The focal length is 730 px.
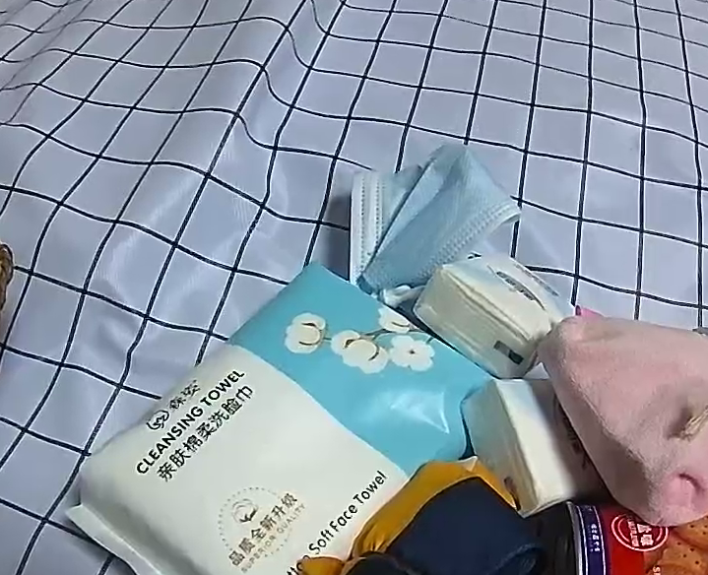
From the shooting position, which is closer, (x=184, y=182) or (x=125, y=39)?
(x=184, y=182)

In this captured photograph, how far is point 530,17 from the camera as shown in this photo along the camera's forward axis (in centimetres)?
49.4

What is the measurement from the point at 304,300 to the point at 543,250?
0.456ft

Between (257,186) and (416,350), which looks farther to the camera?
(257,186)

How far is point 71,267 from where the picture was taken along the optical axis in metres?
0.348

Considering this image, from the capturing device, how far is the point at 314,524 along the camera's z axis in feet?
0.804

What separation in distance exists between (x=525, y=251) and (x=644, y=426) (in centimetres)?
15.6

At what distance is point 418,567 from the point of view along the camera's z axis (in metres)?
0.226

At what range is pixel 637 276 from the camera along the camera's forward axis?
367mm

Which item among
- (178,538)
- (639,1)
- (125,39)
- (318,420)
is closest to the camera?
(178,538)

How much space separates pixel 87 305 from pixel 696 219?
0.329m

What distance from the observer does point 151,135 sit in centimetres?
39.2

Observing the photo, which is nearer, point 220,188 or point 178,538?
point 178,538

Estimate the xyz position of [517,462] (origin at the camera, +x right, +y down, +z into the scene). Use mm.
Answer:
(61, 63, 263)

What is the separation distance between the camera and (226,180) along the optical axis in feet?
1.250

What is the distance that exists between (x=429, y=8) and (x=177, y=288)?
0.913 feet

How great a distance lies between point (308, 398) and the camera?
0.275 m

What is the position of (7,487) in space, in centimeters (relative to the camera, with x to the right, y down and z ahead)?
(-15.8, 8.6, 29.9)

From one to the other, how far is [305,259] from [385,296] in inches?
2.55

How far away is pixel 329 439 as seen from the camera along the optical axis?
26.5 cm

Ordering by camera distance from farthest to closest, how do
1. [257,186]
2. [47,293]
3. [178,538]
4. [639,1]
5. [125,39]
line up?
[639,1] → [125,39] → [257,186] → [47,293] → [178,538]

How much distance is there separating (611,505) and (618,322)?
0.070m

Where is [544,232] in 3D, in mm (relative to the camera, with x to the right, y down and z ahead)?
(100, -31, 383)
